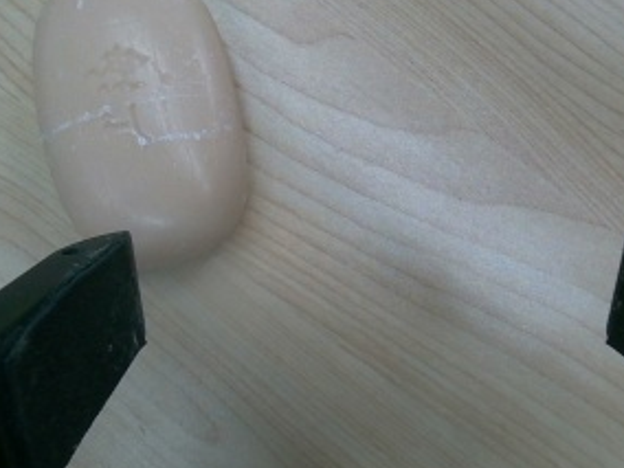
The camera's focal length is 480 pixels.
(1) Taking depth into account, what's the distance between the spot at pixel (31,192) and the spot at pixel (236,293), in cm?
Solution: 7.5
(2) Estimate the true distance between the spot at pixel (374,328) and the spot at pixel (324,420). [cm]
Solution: 3.3
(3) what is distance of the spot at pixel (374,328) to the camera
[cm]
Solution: 15.3
